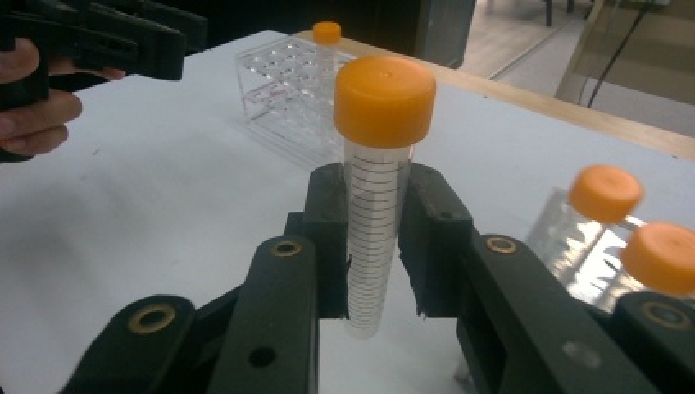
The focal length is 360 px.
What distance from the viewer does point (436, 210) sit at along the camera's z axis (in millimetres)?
78

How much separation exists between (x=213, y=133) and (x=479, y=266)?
1.185 ft

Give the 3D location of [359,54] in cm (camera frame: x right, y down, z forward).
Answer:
(2.1, -23.7, 59.5)

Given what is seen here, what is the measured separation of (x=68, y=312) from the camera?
22.3 centimetres

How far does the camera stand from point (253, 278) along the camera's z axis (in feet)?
0.209

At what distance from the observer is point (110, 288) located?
0.237 m

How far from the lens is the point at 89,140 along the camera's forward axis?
0.365 m

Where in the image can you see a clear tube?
(372,215)

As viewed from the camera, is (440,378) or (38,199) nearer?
(440,378)

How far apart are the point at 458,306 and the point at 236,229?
0.741ft

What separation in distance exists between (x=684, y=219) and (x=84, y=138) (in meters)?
0.561

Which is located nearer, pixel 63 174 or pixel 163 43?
pixel 163 43

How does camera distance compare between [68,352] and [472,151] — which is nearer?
[68,352]

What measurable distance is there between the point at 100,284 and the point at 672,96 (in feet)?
5.402

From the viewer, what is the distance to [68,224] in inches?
10.96

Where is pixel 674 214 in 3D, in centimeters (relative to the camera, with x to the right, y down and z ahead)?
(27.4, 1.5, 29.6)

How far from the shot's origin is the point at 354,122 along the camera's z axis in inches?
2.44

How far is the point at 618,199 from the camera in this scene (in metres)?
0.121
